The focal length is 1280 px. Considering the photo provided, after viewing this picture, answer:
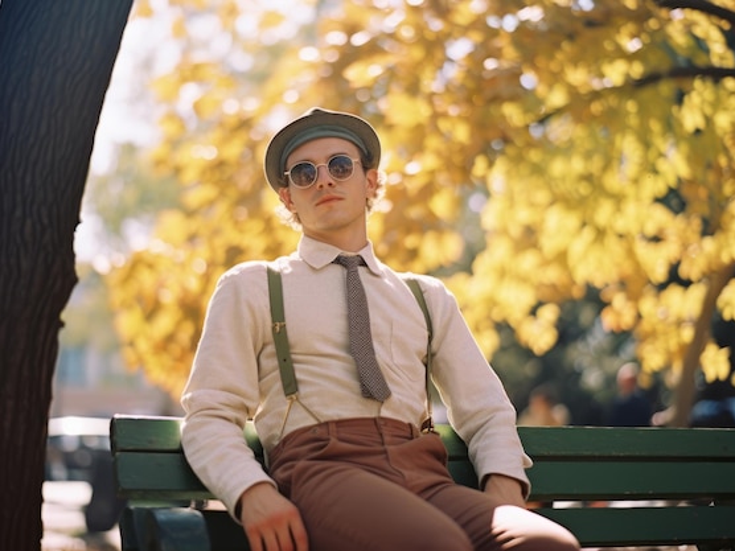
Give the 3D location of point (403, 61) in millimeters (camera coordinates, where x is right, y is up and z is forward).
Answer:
(233, 1371, 8176)

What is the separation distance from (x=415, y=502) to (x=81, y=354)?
2923 inches

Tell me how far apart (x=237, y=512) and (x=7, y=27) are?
7.23ft

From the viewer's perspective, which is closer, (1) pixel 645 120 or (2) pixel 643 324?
(1) pixel 645 120

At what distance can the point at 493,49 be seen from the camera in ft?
25.4

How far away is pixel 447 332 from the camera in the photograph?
13.3 ft

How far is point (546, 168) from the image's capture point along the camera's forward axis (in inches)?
358

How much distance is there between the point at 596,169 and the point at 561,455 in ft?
16.6

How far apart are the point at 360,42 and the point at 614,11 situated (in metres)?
1.76

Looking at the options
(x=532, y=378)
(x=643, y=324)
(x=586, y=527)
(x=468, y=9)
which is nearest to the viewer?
(x=586, y=527)

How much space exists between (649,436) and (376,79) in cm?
431

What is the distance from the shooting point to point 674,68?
7686mm

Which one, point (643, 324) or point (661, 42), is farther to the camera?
point (643, 324)

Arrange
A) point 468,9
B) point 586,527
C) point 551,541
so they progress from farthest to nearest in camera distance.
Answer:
point 468,9 → point 586,527 → point 551,541

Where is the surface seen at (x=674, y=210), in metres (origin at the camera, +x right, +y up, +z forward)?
(4.21, 0.89, 17.54)

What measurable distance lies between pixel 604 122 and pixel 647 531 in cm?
384

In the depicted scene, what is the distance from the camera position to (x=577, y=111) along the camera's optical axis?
305 inches

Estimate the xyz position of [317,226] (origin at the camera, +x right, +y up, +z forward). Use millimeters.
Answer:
(-154, 152, 3955)

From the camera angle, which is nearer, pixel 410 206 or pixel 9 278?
pixel 9 278

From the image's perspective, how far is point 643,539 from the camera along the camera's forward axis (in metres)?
4.55

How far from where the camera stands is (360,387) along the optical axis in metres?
3.71

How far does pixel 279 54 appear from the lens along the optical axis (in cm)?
1931

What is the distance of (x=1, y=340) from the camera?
14.5ft
